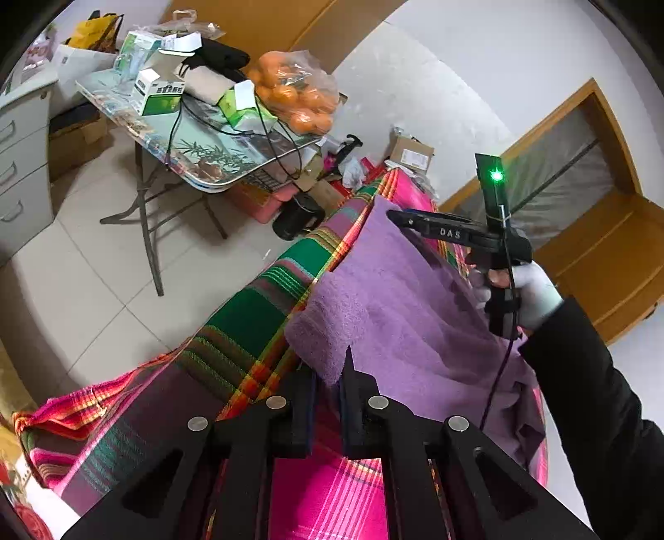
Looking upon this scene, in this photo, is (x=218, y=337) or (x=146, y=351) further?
(x=146, y=351)

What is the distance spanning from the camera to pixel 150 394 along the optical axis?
0.083 m

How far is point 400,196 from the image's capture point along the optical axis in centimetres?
43.0

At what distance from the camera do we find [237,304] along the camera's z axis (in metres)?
0.136

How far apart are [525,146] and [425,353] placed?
1.447 m

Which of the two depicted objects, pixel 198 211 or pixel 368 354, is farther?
pixel 198 211

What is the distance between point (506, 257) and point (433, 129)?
1220 mm

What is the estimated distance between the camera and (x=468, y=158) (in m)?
1.105

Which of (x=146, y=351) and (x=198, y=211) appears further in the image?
(x=198, y=211)

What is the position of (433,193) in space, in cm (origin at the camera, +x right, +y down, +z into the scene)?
(51.3, -45.4, 113.6)

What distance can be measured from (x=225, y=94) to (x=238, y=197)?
704 mm

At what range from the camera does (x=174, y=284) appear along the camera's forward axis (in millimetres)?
784

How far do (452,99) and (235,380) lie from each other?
4.782 feet

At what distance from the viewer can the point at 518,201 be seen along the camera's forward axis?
1.345 m

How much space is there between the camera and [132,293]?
2.174 ft

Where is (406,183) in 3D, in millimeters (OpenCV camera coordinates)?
(172, -231, 531)

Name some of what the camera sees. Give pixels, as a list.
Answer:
- purple garment (406, 315)

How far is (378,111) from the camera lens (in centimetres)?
111.2
